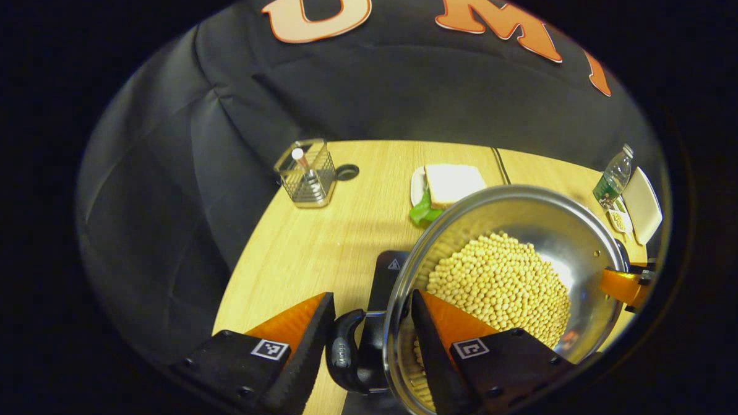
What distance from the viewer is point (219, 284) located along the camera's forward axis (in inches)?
17.70

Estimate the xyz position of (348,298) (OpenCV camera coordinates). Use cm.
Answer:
(-2.6, 12.8, 21.9)

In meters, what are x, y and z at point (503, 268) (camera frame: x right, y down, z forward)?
(0.148, 0.074, 0.169)

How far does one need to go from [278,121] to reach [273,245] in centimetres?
47.7

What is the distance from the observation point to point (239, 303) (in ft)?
0.70

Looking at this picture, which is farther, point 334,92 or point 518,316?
point 334,92

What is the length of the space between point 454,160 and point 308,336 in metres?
0.42

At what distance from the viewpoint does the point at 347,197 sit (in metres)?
0.34

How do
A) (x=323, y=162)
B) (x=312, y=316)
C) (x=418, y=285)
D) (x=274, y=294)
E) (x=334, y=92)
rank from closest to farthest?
(x=312, y=316), (x=418, y=285), (x=274, y=294), (x=323, y=162), (x=334, y=92)

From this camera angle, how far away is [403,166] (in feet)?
1.27

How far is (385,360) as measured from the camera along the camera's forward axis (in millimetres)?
89

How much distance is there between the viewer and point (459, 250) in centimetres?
19.5

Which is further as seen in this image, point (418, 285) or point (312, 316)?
point (418, 285)

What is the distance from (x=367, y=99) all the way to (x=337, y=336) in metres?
0.54

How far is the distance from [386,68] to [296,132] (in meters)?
0.37

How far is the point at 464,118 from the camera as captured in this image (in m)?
0.41

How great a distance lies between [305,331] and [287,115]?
2.117 feet

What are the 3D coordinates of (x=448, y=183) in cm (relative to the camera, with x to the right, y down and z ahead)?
(12.2, -4.3, 28.4)

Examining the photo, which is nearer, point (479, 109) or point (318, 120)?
point (479, 109)

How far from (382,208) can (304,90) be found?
17.77 inches

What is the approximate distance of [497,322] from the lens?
0.13m

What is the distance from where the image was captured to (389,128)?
0.50 metres

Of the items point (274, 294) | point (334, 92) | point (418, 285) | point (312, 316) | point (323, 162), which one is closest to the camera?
point (312, 316)
